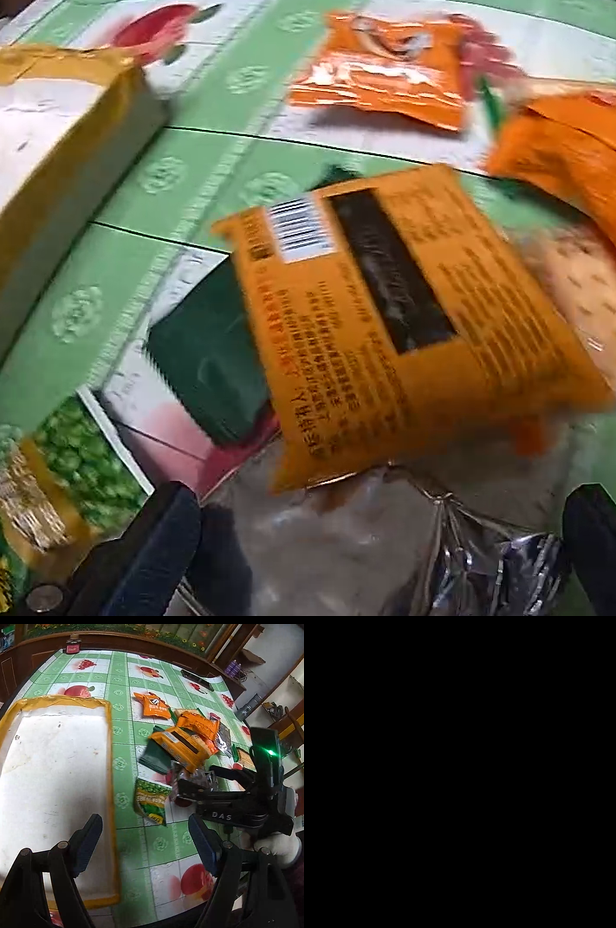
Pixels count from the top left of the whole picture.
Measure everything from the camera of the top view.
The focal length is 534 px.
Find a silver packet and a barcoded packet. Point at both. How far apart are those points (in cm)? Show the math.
Silver packet: at (365, 615), depth ~ 9.7 cm
Barcoded packet: at (399, 312), depth ~ 12.3 cm
Difference across the image ~ 6.2 cm
Depth difference = 12.3 - 9.7 = 2.6 cm
Distance = sqrt(difference across the image**2 + depth difference**2) = sqrt(6.2**2 + 2.6**2) = 6.7 cm
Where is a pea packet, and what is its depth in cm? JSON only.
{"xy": [53, 485], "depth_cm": 12.4}
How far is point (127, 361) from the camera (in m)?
0.159
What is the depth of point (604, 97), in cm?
15.0
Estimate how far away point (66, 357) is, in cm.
16.1
